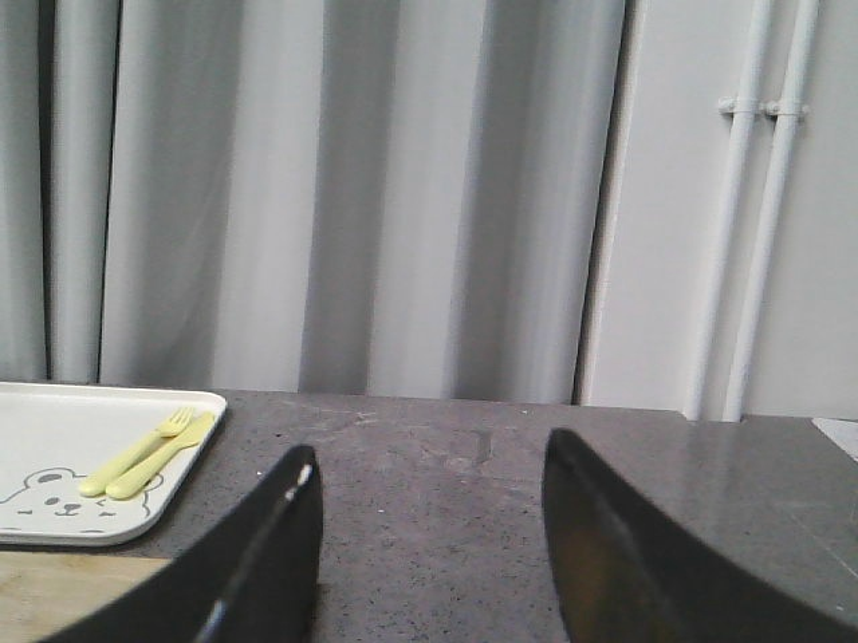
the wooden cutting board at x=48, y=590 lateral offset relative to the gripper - Left by 0.22m
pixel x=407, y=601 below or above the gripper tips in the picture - Below
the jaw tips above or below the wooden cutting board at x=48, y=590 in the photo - Above
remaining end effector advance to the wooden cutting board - 0.20m
